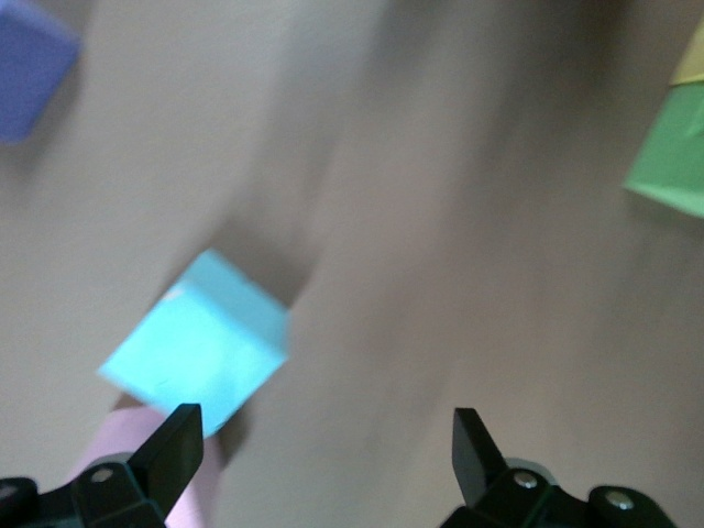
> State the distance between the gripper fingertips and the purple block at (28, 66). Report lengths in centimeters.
20.2 centimeters
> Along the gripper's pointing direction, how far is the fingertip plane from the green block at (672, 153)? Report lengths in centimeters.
8.4 centimeters
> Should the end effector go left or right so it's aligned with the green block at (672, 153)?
Right
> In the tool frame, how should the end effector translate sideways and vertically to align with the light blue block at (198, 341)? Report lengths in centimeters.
6.2 centimeters left, then 2.6 centimeters up
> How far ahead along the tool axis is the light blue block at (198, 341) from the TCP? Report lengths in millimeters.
34 millimeters
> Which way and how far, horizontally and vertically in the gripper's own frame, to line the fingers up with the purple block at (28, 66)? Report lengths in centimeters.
13.3 centimeters left, then 14.8 centimeters up
